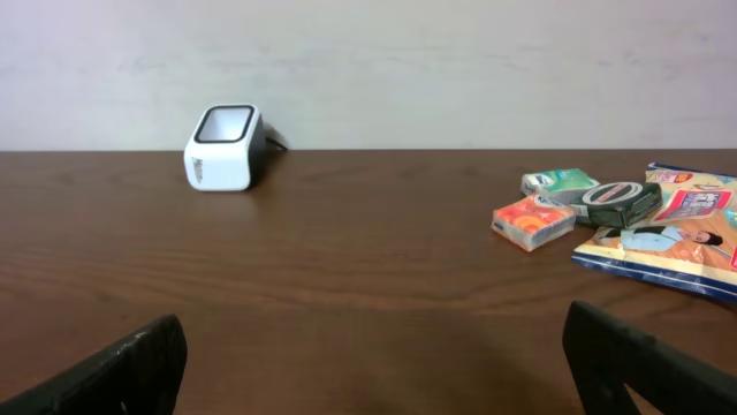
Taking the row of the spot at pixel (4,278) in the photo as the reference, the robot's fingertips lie below it.
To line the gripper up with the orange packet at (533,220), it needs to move 16.9 centimetres right.
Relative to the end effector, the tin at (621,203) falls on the right.
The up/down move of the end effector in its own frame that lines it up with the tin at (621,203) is 8.0 centimetres down.
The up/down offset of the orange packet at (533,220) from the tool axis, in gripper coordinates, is 9.9 centimetres down.
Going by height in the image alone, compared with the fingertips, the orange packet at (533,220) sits higher.
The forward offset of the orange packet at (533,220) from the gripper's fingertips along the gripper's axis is 26.8 centimetres.
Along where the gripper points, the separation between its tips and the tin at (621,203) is 26.8 centimetres.
